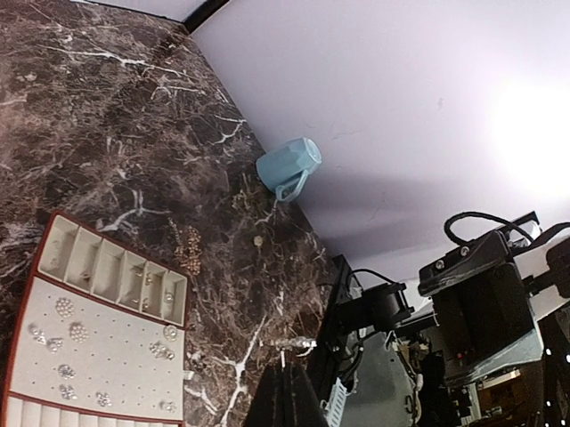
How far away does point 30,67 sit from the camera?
0.791 feet

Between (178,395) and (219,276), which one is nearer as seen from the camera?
(178,395)

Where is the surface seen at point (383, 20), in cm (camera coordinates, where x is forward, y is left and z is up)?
(55.0, -23.3, 42.6)

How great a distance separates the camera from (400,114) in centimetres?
61.4

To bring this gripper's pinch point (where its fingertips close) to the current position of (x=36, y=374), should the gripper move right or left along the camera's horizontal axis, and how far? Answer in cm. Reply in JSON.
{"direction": "left", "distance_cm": 16.7}

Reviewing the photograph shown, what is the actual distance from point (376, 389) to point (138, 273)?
1.992 ft

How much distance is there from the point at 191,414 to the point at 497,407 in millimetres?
5552

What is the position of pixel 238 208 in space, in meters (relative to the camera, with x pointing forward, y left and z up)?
(0.482, 0.062, 0.010)

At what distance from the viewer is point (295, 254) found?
0.57 metres

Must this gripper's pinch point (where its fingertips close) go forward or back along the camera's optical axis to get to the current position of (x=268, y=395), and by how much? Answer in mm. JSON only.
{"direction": "back", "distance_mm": 21}

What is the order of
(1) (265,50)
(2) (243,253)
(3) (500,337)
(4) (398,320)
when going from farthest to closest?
(1) (265,50) > (4) (398,320) > (2) (243,253) > (3) (500,337)

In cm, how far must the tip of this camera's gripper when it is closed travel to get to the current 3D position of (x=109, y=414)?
18.0

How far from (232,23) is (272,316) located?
67.6cm

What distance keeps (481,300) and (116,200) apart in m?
0.34

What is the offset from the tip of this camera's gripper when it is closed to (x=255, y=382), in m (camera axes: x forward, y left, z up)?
(0.247, 0.030, -0.155)

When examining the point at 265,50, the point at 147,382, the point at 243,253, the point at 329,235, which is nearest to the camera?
the point at 147,382

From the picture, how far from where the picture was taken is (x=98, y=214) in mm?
270

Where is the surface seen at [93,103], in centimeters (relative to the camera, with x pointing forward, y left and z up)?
(31.1, 22.6, 13.7)

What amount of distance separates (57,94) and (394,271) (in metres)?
0.78

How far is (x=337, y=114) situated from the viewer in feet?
2.17

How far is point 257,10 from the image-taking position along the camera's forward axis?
0.63m

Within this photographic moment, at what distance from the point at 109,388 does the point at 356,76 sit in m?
0.69

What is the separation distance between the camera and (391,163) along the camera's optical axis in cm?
65.7

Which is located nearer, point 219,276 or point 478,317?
point 478,317

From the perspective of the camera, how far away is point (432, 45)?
53.5 centimetres

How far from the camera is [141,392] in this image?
20.2 centimetres

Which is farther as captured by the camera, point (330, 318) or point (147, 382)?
point (330, 318)
